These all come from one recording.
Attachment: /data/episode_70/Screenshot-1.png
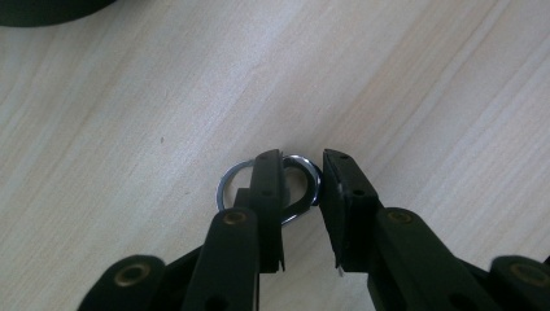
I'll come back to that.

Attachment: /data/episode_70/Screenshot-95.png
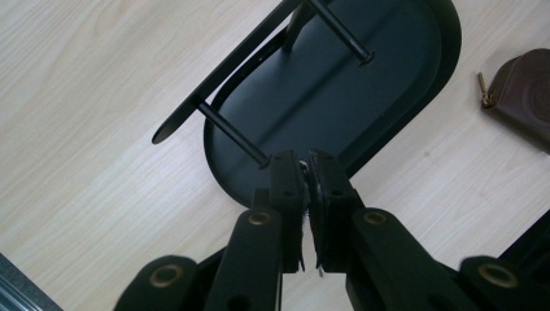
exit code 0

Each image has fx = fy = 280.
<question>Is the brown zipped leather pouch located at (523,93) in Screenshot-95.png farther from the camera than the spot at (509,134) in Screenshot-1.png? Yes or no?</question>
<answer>Yes</answer>
